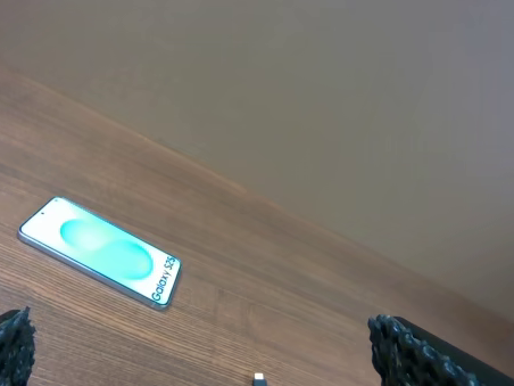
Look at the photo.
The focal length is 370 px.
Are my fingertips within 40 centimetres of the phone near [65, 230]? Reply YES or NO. YES
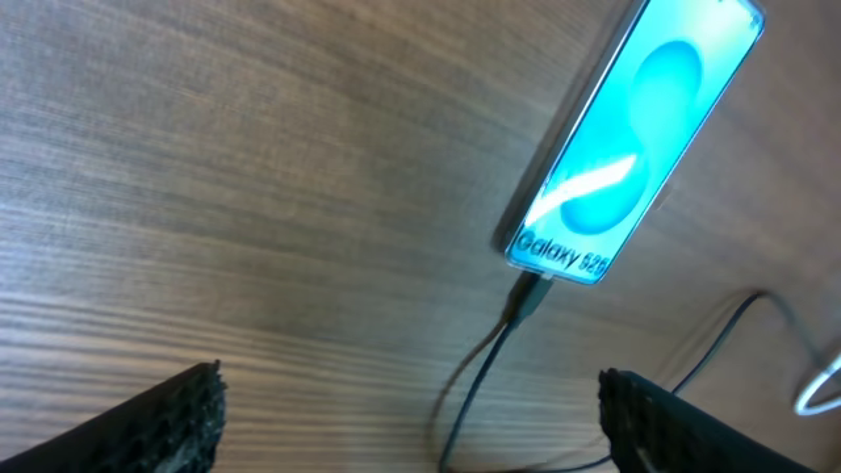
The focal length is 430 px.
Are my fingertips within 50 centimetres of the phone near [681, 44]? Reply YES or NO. YES
